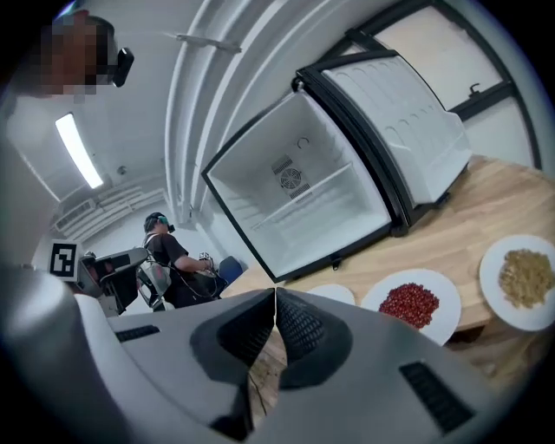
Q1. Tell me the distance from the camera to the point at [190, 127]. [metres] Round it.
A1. 0.8 m

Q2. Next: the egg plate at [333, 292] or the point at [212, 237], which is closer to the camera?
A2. the egg plate at [333, 292]

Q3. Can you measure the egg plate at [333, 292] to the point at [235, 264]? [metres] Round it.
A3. 2.1 m

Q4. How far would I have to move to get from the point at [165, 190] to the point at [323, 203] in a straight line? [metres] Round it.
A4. 2.9 m

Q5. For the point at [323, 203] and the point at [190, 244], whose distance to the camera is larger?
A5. the point at [190, 244]

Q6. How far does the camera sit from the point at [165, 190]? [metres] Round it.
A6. 2.1 m

